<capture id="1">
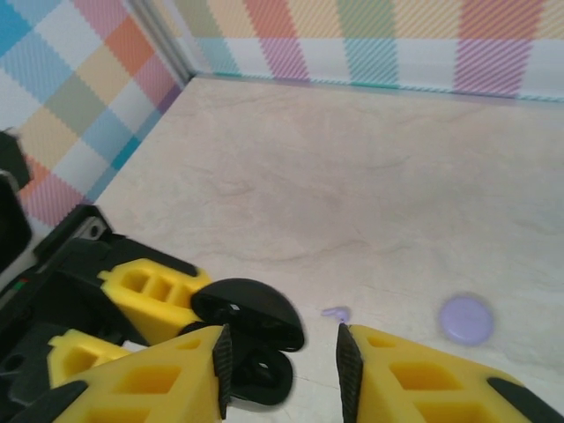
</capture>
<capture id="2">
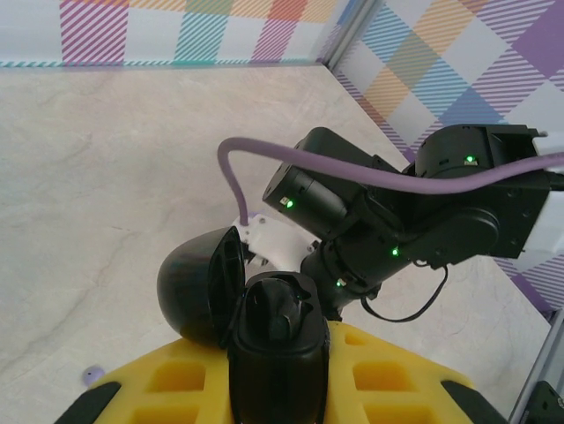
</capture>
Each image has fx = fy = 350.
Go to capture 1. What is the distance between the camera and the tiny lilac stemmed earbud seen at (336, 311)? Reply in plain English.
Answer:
Its depth is about 412 mm.
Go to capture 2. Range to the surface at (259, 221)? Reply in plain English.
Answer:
338 mm.
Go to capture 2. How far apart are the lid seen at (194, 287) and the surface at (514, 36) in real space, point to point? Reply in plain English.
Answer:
Around 770 mm, point to point.
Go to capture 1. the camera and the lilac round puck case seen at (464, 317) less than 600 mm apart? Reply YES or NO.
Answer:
YES.
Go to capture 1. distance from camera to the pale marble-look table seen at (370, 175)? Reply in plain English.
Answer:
Roughly 504 mm from the viewpoint.
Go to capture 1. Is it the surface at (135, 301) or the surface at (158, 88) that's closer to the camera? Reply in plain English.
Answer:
The surface at (135, 301) is nearer the lens.
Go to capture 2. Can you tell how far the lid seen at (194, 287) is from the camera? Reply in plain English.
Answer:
That's 67 mm.
